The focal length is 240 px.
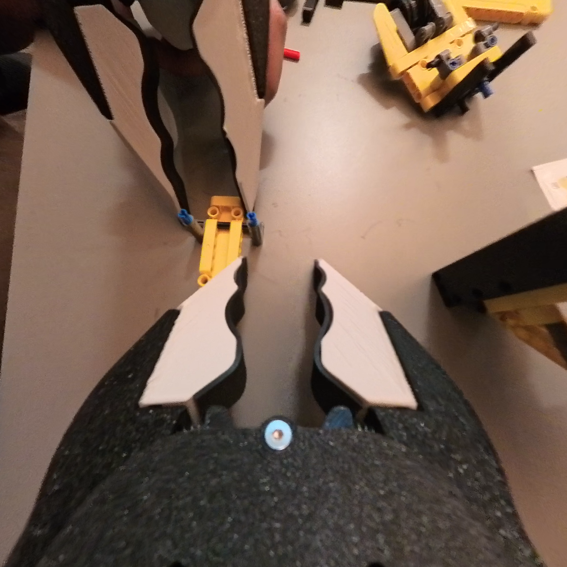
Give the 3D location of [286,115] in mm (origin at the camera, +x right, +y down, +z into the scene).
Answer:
(2, -130, 184)

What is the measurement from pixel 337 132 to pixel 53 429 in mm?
271

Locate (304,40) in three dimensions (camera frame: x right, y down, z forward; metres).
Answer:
(0.017, -0.202, 0.198)

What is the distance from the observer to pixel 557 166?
16.6 cm

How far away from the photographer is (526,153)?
0.17 metres

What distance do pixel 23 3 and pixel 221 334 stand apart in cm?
33.8

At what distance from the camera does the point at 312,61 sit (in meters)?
0.19

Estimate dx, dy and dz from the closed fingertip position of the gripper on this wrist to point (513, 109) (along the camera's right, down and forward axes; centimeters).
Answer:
(17.1, -11.5, 2.4)

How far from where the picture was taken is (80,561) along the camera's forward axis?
3.7cm

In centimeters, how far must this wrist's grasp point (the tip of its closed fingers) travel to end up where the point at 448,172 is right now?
13.5

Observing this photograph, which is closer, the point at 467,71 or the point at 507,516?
the point at 507,516

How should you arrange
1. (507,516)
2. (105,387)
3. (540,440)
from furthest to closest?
(540,440) → (105,387) → (507,516)

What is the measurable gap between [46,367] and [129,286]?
7.0cm

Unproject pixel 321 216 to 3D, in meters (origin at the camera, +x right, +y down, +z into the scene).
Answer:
(0.026, -0.047, 0.166)

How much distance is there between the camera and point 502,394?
0.454 ft

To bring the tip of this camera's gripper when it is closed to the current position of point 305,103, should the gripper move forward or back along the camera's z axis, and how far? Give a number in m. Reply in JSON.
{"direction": "forward", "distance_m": 0.033}

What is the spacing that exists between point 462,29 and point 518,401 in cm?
25.2

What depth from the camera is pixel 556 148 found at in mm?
169

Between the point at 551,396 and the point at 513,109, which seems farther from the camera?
the point at 513,109

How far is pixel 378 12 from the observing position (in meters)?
0.17

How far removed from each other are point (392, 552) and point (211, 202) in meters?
0.17

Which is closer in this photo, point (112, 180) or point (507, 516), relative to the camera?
point (507, 516)

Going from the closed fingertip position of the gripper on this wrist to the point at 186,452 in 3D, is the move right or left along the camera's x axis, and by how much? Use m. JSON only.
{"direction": "left", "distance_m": 0.020}

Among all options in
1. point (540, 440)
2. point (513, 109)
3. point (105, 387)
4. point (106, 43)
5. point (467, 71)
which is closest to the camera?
point (105, 387)

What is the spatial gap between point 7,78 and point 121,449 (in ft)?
1.49

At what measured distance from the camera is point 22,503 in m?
0.14

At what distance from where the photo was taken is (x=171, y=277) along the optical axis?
160 mm
